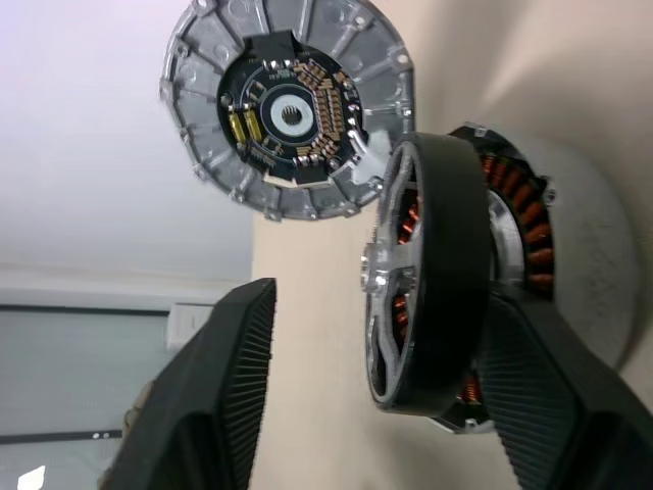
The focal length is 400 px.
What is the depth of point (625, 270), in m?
0.093
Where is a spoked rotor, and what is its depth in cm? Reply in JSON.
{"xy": [424, 276], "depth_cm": 7.8}
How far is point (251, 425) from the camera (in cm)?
7.4
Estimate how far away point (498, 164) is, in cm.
11.5
